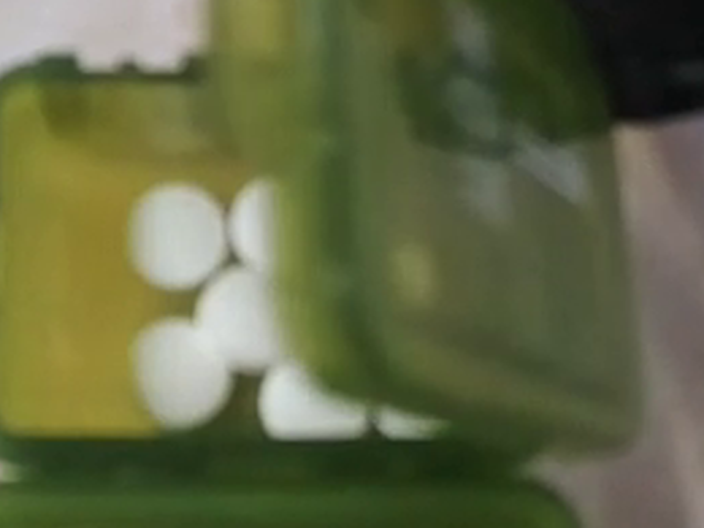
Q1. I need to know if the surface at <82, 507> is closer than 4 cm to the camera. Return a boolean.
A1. false

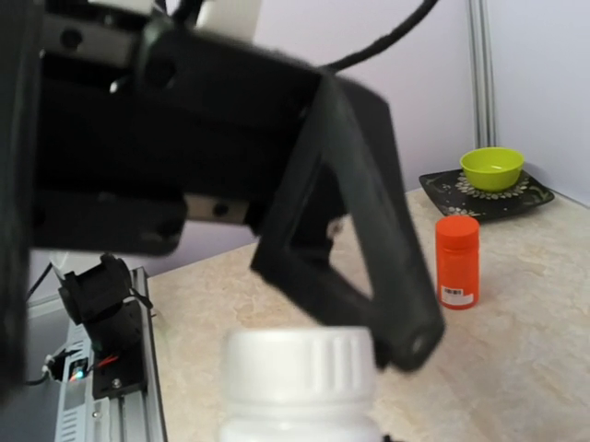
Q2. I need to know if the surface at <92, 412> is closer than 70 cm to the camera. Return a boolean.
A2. true

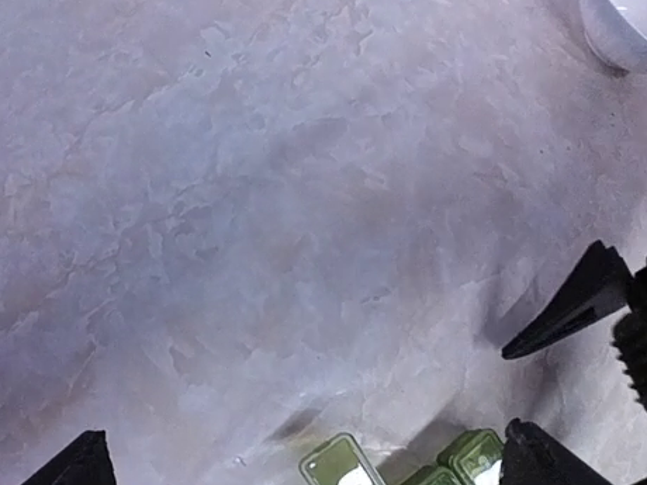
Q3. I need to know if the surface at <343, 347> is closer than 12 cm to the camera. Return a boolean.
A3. false

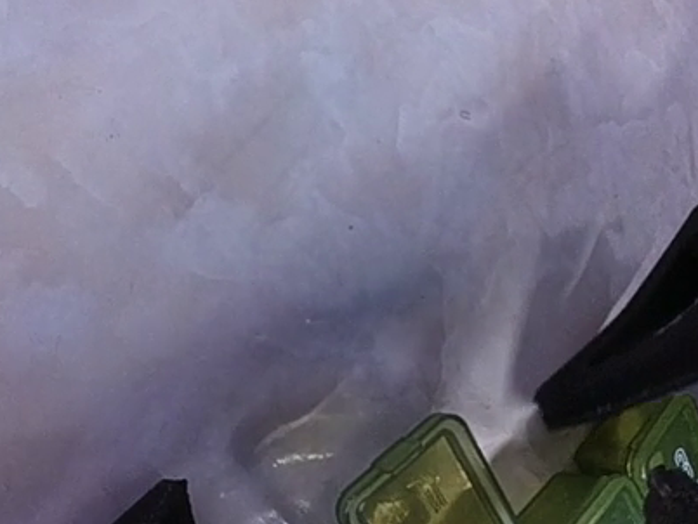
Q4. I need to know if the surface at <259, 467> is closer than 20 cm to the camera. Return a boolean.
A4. true

